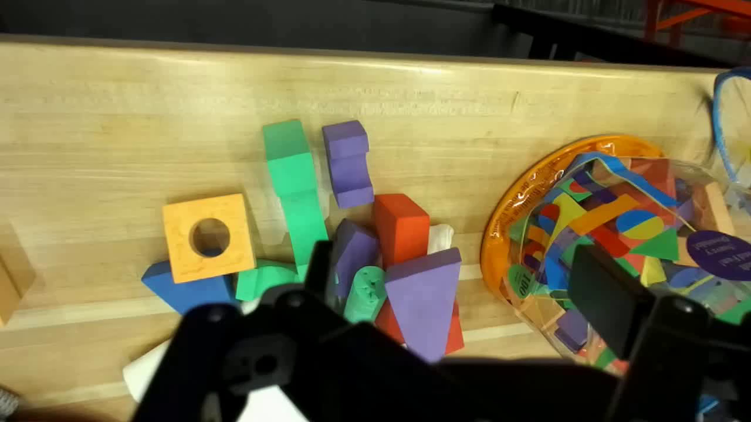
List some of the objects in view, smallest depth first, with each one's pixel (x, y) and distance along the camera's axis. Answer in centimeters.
green wooden block: [288, 157]; 34.4 cm
purple curved block: [346, 145]; 38.5 cm
purple wedge block: [421, 291]; 39.7 cm
yellow square block: [181, 220]; 40.4 cm
green wooden block: [367, 295]; 42.1 cm
red wooden block: [402, 227]; 42.1 cm
green wooden block: [304, 218]; 42.2 cm
green wooden block: [252, 283]; 45.0 cm
orange plate: [527, 192]; 51.7 cm
red wooden block: [455, 337]; 58.6 cm

